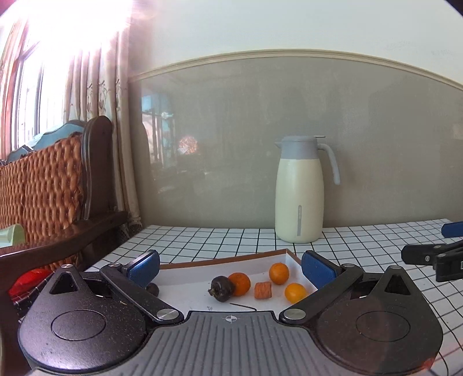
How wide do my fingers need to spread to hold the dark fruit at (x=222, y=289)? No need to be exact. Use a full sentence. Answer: The width of the dark fruit at (x=222, y=289) is 4 centimetres.
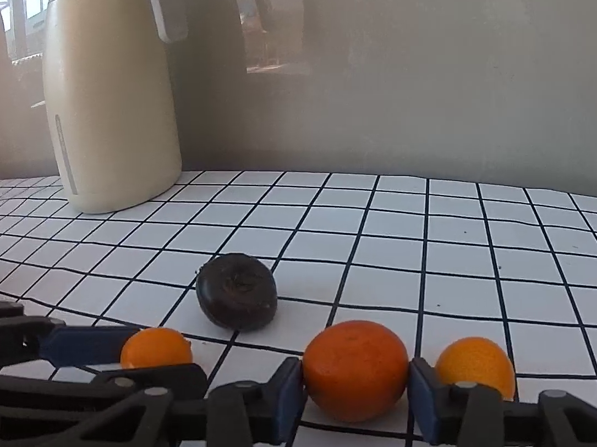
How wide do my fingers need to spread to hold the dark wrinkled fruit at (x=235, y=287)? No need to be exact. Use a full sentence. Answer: The width of the dark wrinkled fruit at (x=235, y=287) is 4 centimetres.
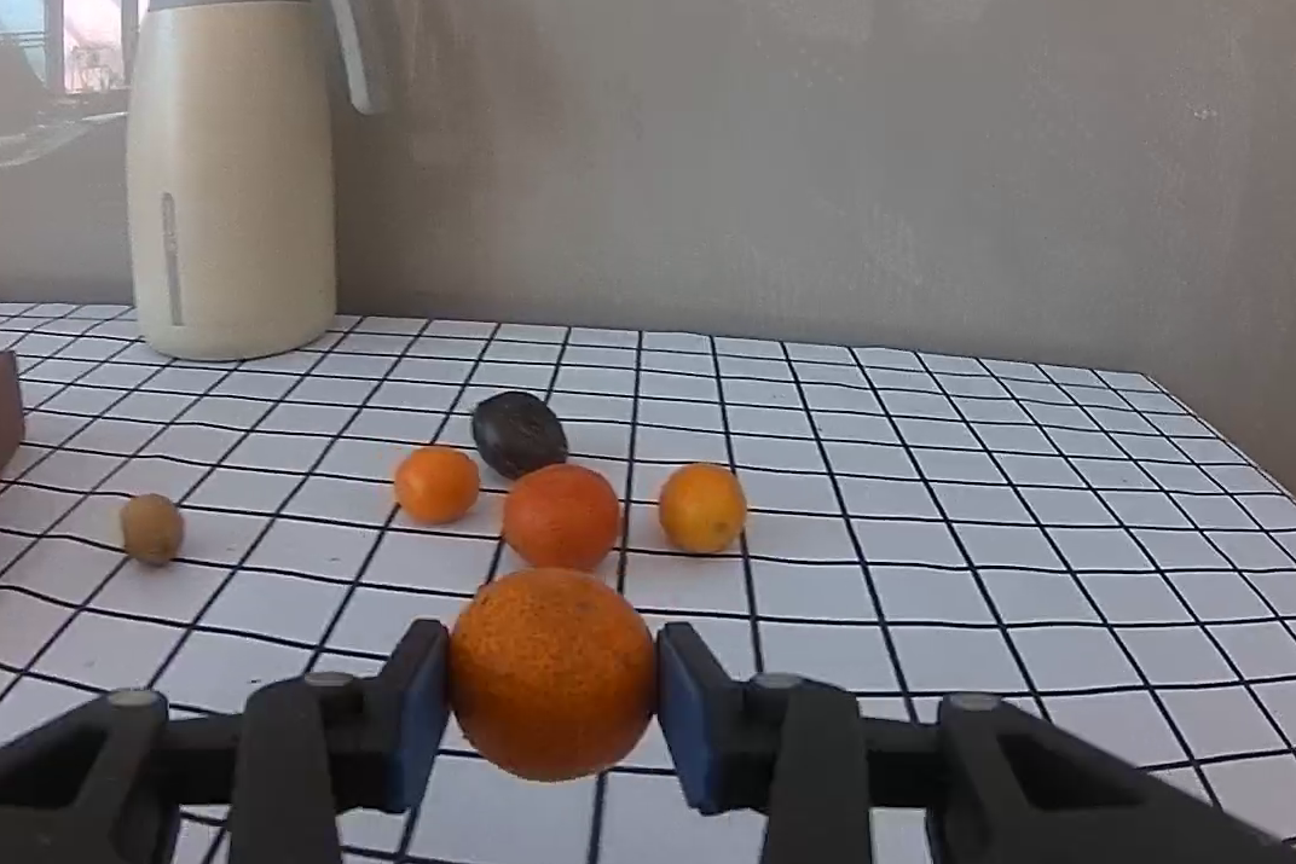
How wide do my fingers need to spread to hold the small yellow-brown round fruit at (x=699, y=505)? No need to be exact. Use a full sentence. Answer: The width of the small yellow-brown round fruit at (x=699, y=505) is 3 centimetres.
